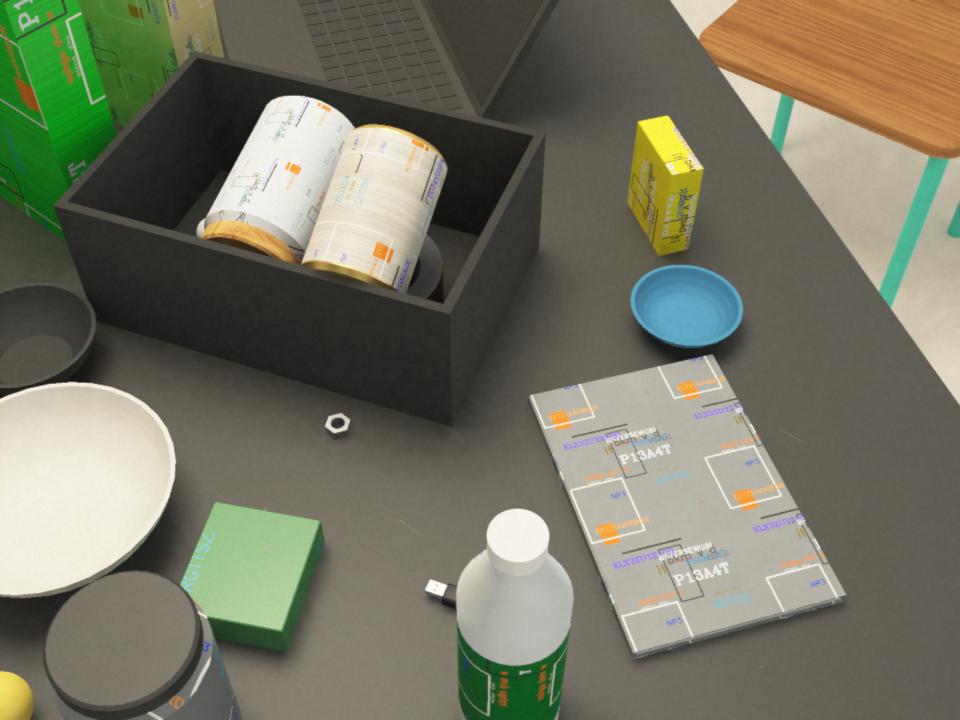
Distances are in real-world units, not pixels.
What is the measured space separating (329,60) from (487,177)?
0.29 meters

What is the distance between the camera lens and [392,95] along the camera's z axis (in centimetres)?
108.4

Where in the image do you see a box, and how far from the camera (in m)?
[253,573], 0.734 m

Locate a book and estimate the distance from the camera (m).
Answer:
[680, 506], 0.790 m

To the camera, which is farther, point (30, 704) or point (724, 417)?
point (724, 417)

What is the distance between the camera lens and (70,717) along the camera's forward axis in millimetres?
586

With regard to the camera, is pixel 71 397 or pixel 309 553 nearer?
pixel 309 553

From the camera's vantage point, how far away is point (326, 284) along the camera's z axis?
0.78 meters

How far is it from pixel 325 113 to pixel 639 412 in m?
0.32

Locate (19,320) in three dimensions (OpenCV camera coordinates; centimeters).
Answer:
(-35.3, -3.0, 89.4)

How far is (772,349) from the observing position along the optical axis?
2.938 feet

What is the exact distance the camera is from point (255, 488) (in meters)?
0.81

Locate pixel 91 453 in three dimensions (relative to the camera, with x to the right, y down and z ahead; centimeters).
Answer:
(-27.3, 6.6, 81.7)

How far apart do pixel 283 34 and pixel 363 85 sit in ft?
0.39

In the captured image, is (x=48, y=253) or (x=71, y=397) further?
(x=48, y=253)

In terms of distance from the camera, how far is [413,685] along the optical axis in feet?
2.34

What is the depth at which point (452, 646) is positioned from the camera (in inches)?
28.81

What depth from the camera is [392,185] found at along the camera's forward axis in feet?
2.56

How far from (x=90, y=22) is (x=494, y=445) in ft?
1.68
